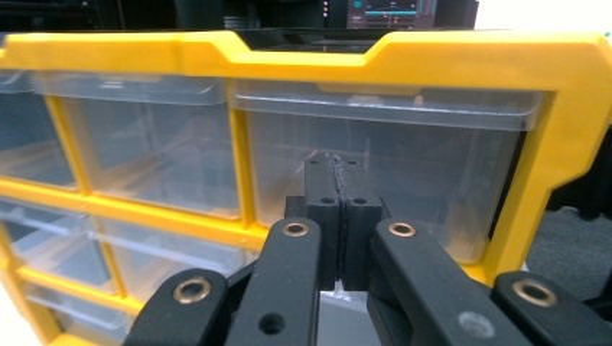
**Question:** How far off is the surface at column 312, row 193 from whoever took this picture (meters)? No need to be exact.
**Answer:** 0.09

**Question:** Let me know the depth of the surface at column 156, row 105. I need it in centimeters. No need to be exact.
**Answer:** 16

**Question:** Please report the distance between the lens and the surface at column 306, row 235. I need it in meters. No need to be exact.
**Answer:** 0.07

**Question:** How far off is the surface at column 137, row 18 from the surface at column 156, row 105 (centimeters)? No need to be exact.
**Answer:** 141

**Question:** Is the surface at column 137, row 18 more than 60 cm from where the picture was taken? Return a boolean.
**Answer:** true

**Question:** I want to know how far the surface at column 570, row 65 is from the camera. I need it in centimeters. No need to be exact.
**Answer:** 9

